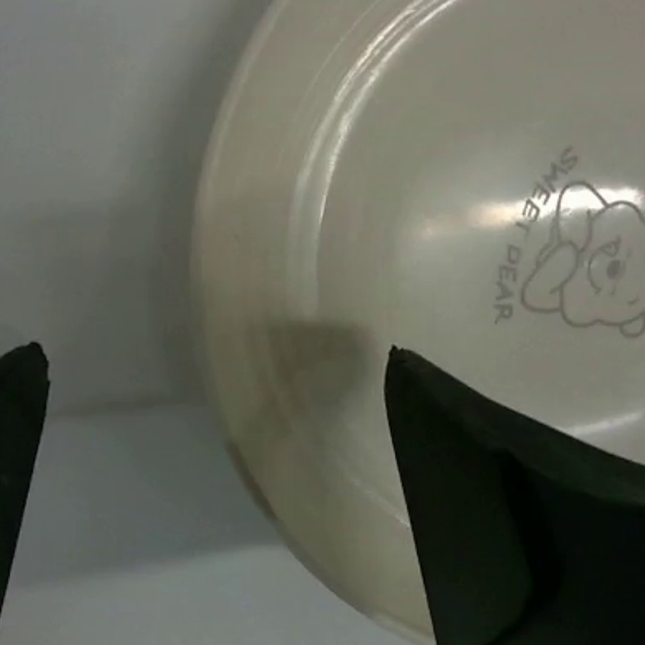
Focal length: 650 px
Estimate depth: the cream plate seen at (506, 215).
approximately 6.0 inches
State whether the cream plate seen at (506, 215) appears left or right of the gripper.
right
